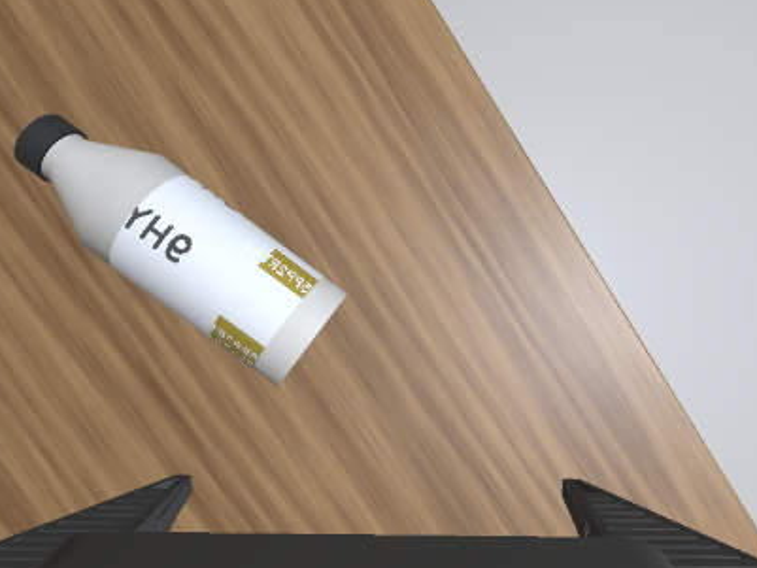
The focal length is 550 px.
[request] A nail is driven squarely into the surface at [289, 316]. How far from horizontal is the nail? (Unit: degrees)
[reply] 79
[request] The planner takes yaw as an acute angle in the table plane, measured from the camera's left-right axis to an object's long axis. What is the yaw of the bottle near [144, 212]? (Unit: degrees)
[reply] 37
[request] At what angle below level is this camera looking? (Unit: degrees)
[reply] 87
